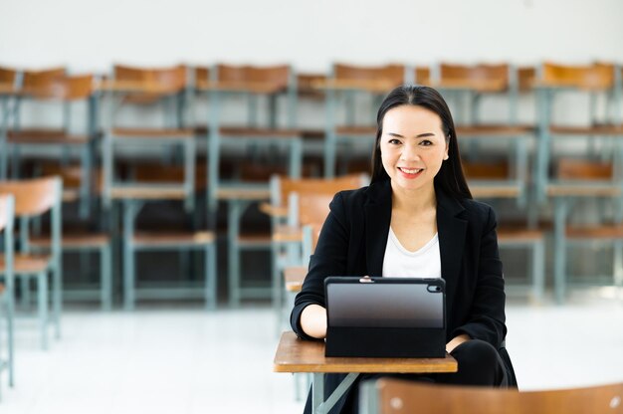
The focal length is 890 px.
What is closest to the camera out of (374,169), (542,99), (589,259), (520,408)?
(520,408)

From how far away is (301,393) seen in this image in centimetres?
386

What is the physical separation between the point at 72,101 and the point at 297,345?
543cm

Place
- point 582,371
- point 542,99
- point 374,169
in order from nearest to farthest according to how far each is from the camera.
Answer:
point 374,169 → point 582,371 → point 542,99

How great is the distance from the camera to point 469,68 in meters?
7.08

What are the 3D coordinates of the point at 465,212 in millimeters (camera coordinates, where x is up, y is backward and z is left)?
(-13, -2070, -357)

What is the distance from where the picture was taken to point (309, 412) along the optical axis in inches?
76.6

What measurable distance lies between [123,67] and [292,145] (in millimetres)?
1488

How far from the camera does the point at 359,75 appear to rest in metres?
6.89

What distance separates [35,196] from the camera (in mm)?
4613

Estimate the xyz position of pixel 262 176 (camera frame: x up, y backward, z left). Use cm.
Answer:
(23, -664, 37)

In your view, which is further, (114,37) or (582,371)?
(114,37)

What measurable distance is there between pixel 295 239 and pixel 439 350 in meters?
2.24

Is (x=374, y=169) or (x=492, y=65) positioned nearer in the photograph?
(x=374, y=169)

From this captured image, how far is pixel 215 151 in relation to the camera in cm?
604

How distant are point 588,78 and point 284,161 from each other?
8.09 feet

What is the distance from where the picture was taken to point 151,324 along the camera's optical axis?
5582 millimetres

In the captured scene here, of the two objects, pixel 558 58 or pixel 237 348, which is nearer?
pixel 237 348

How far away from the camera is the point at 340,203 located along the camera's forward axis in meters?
2.08

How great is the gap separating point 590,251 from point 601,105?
4.09 ft

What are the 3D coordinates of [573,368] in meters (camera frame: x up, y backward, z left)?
(-0.80, -4.40, -1.30)

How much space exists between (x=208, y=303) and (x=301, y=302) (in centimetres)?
421

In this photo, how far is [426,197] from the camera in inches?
82.2
